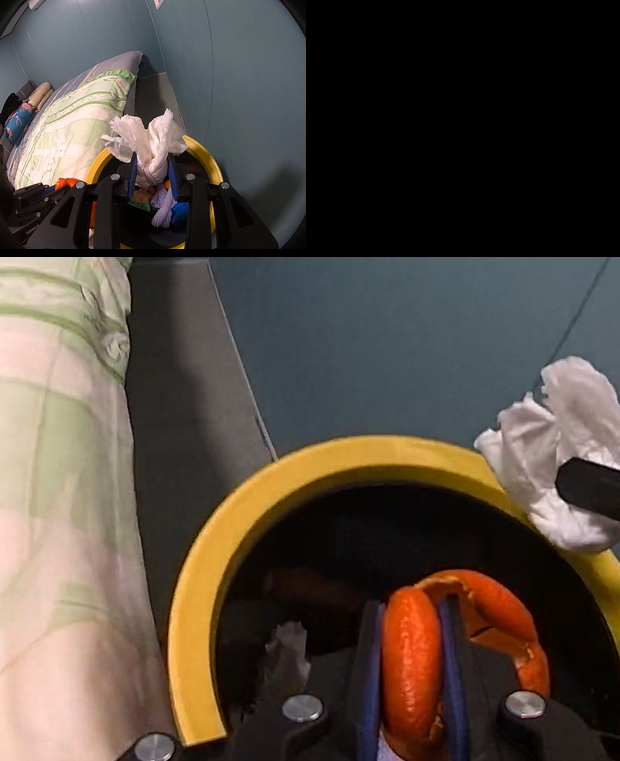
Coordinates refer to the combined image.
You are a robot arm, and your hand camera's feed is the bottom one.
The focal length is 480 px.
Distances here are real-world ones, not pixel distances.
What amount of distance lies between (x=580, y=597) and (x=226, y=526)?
22.7cm

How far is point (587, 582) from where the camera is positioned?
0.270 m

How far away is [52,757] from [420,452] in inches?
10.78

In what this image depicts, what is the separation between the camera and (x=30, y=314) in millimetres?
362

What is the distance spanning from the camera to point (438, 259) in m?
0.439

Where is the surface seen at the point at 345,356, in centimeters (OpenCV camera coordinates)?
(4.7, -21.9, 66.6)

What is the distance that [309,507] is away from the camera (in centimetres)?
27.7

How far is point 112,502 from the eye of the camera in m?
0.333

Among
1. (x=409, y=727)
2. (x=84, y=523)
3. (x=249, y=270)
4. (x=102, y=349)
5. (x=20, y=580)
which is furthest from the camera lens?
(x=249, y=270)

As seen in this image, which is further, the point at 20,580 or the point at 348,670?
the point at 20,580

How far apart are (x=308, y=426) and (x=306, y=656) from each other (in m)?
0.533

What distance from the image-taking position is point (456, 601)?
0.115 m

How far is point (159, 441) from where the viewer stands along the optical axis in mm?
1009

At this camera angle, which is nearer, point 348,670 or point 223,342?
point 348,670

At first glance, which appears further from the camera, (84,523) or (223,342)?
(223,342)

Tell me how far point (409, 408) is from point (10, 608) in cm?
45.5

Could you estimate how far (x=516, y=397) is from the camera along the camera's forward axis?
376 mm

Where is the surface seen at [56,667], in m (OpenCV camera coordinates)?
(-0.132, 0.078, 0.210)

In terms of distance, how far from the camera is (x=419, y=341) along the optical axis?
49.5 centimetres

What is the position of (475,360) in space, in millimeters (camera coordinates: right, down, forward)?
(152, -140, 415)

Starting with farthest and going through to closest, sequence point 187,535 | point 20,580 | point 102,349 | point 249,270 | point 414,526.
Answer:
point 249,270 > point 187,535 > point 102,349 > point 414,526 > point 20,580

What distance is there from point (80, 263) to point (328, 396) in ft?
1.402

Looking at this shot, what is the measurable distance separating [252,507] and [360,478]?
0.246ft
